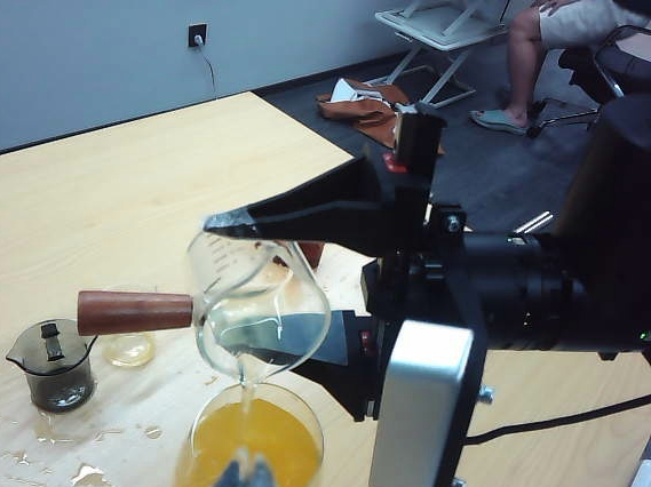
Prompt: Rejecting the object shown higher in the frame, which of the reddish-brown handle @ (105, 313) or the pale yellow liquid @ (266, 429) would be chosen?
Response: the pale yellow liquid

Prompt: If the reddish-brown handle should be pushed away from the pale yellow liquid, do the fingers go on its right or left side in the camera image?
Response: right

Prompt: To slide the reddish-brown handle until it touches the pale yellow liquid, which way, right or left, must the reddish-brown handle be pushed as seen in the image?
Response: right

